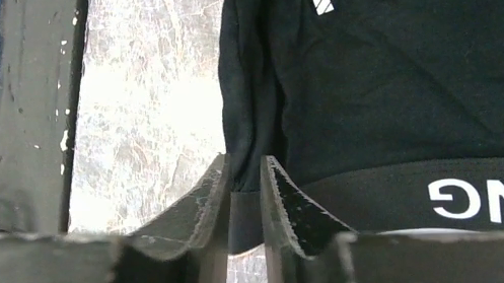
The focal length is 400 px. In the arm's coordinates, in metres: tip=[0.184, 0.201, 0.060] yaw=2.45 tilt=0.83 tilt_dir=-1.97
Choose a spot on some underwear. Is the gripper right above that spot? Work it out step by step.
Underwear: at (415, 43)
Where the gripper would land: (265, 156)
Error right in the image ≈ 0.061 m
Error up in the image ≈ 0.050 m
Image right, in the arm's axes = (cos(yaw), sin(yaw)) = (cos(2.45), sin(2.45)) = (-0.770, 0.638)
Image up, in the arm's axes = (-sin(yaw), cos(yaw)) = (-0.638, -0.770)
Move = error right × image right + error up × image up = 0.061 × (-0.770, 0.638) + 0.050 × (-0.638, -0.770) = (-0.079, 0.000) m
Target = tip + move = (0.184, 0.201) + (-0.079, 0.000) = (0.105, 0.201) m
Length of the move = √((-0.079)² + 0.000²) = 0.079 m
Lined up (within 0.02 m)? 0.079 ≥ 0.02, so no
